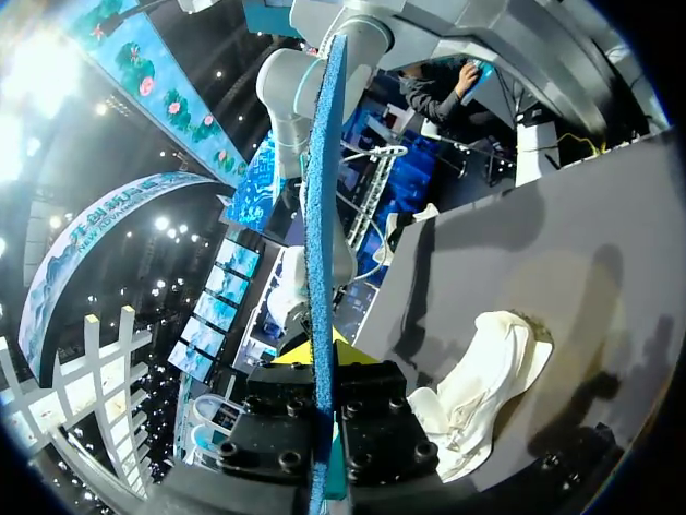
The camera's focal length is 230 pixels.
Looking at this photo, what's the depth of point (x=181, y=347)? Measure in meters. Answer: Its depth is about 5.125 meters.
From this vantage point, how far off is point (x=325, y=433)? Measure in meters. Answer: That's 0.067 meters.
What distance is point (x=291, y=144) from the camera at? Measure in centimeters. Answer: It's roughly 46.6 centimeters from the lens.
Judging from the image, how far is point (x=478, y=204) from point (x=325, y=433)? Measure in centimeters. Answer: About 59.6 centimeters.
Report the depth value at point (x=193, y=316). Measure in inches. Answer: Depth: 215.1 inches.
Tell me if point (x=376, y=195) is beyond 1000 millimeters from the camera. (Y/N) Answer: Y
